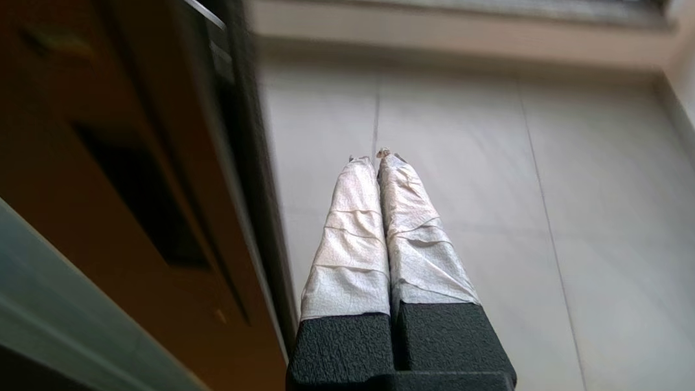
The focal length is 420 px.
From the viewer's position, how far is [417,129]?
1.636 metres

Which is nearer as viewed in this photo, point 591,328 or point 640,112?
point 591,328

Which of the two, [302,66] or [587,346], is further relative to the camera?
[302,66]

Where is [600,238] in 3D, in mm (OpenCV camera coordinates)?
(833, 143, 1400)

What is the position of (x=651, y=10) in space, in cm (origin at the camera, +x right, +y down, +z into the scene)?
(121.0, -74.1, 168.3)

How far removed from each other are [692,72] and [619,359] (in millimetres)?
1217

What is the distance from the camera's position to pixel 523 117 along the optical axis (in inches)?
67.11

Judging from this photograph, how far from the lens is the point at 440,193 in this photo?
1468 mm

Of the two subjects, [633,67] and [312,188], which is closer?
[312,188]

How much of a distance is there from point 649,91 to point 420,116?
1039 millimetres

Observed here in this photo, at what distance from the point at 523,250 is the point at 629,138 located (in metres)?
0.754

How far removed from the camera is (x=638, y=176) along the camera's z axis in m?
1.561

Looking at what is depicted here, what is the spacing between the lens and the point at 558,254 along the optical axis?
1.356 m

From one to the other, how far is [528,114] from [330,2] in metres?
0.915

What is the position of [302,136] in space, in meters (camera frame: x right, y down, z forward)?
(-0.174, -0.219, 1.591)

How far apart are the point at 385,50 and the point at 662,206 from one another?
1.209 meters

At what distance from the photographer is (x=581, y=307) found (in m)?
1.257

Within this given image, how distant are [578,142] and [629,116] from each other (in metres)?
0.308

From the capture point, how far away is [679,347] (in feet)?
3.950

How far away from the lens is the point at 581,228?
4.645 ft

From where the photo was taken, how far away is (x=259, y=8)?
171.1 centimetres
